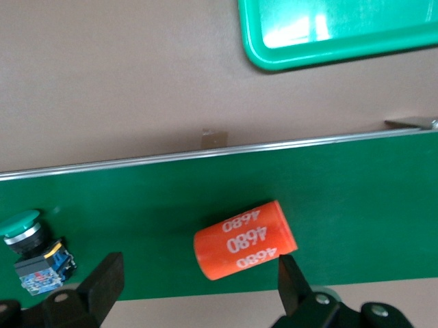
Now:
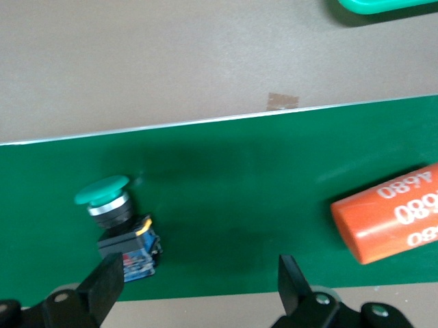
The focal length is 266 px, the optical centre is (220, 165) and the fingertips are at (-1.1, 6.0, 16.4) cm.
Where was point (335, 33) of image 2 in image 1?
[254, 79]
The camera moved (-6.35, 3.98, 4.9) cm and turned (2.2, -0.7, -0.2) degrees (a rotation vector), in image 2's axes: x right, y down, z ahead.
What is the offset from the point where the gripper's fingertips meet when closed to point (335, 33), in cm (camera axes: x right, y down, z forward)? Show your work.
Match in image 1: (254, 79)
Lens distortion: small
With the camera's turn undone = (254, 79) rotated by (-2.2, 0.7, 0.2) degrees = (257, 90)
Shift in x = 257 − 335 = -78 px
Pixels from centre = 257 − 220 = 37 px
Depth = (focal length × move right − pixels from centre × move ahead) / shift = (266 × (-6.35) − 37 × 4.9) / (-78) = (-1689.1 − 181.3) / (-78) = -1870.4 / (-78) = 24.0 cm
Right of the camera ≈ 10.4 cm
Down from the camera ≈ -12.1 cm
From the fingertips = (right, down, depth) − fingertips = (10.4, -12.1, 24.0) − (-1.1, 6.0, 16.4) = (11.5, -18.1, 7.6) cm
Between the fingers? no
